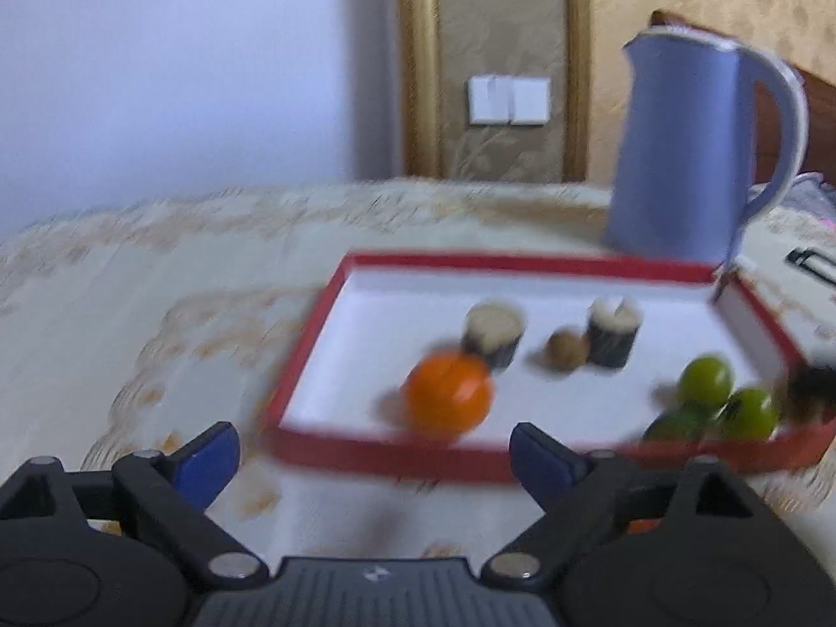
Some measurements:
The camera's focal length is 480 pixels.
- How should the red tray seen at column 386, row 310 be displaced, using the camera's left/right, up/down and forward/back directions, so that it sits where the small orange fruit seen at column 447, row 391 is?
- 0.026m right; 0.040m down; 0.126m back.
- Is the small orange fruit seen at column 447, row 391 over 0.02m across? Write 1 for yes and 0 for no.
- 1
